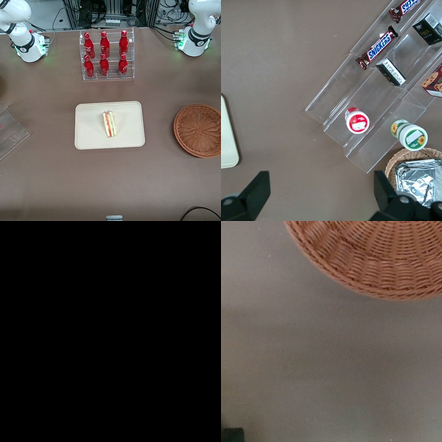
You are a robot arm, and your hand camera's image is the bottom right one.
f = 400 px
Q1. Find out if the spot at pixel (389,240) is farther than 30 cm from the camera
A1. yes

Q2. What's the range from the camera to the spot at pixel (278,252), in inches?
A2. 22.1 in

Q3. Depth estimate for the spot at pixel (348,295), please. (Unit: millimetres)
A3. 570 mm

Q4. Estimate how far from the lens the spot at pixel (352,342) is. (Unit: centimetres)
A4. 60.3 cm

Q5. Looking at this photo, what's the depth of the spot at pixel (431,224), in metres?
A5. 0.489 m

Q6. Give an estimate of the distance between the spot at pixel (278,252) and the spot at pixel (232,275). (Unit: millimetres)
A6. 77 mm

